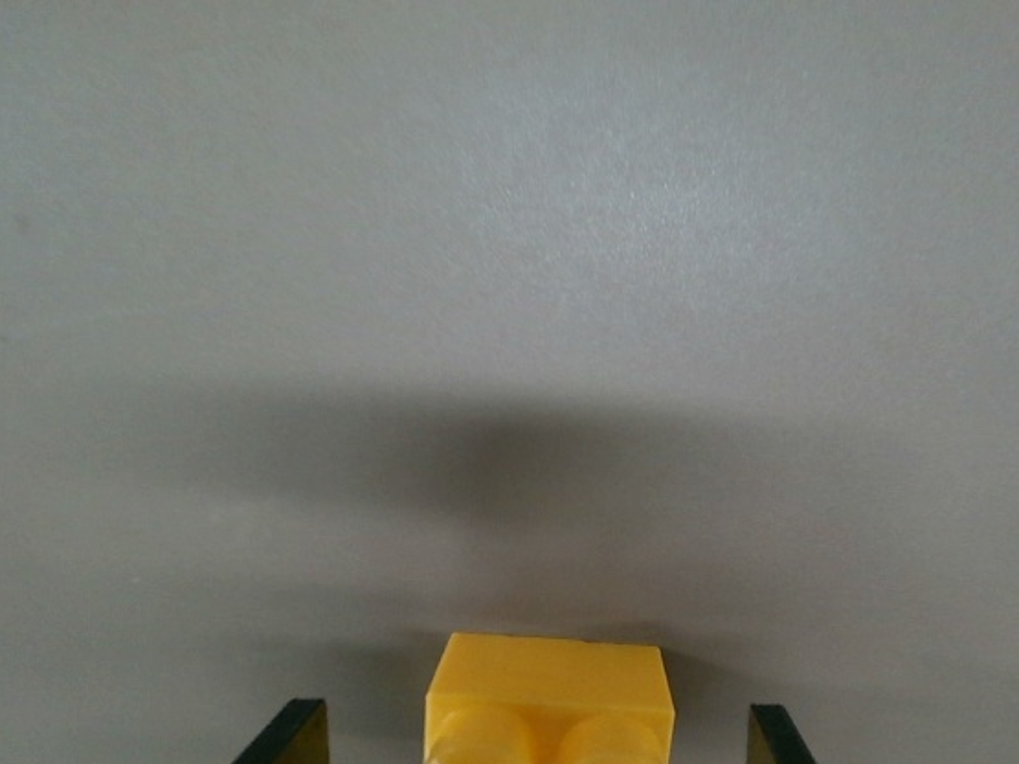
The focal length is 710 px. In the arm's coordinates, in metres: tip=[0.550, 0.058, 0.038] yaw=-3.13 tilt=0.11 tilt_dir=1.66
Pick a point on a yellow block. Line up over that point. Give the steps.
Yellow block: at (537, 720)
Spot straight below the gripper: (545, 667)
Error right in the picture ~ -0.002 m
Error up in the picture ~ -0.009 m
Picture right, in the arm's axes = (cos(yaw), sin(yaw)) = (cos(-3.13), sin(-3.13)) = (-1.000, -0.012)
Picture up, in the arm's axes = (-sin(yaw), cos(yaw)) = (0.012, -1.000)
Move = error right * picture right + error up * picture up = -0.002 * (-1.000, -0.012) + (-0.009) * (0.012, -1.000) = (0.002, 0.009) m
Goal = tip + move = (0.550, 0.058) + (0.002, 0.009) = (0.552, 0.067) m
Distance to move = sqrt(0.002**2 + 0.009**2) = 0.009 m
Lined up already (within 0.02 m)? 0.009 < 0.02, so yes
